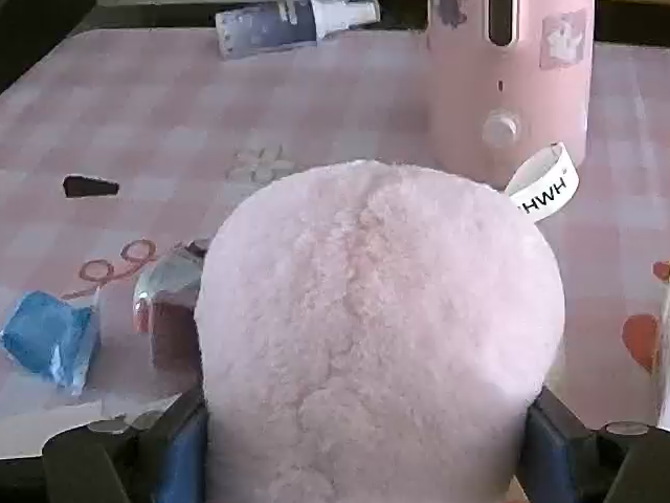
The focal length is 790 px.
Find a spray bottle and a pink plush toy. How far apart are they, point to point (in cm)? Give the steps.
Spray bottle: pixel (288, 25), depth ≈ 54.0 cm
Pink plush toy: pixel (382, 350), depth ≈ 11.2 cm
Difference in the image plane ≈ 15.7 cm
Depth difference = 54.0 - 11.2 = 42.8 cm
Straight-line distance = sqrt(difference in the image plane^2 + depth difference^2) = sqrt(15.7^2 + 42.8^2) = 45.6 cm
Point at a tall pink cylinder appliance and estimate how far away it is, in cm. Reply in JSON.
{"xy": [513, 4], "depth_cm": 33.4}
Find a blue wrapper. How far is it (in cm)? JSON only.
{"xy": [52, 334], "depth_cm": 30.7}
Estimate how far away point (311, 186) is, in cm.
13.2
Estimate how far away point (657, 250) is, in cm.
35.4
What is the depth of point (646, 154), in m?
0.418
